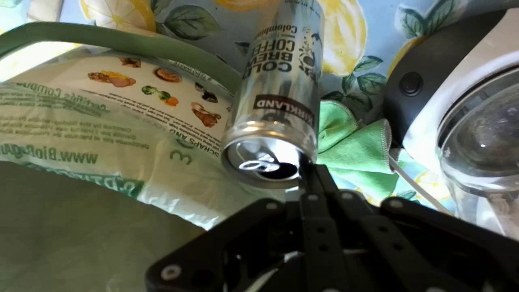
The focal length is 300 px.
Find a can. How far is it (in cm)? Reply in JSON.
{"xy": [269, 140], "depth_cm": 15.3}
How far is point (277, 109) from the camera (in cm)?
16.0
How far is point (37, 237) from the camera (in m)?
0.26
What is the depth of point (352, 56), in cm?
30.4
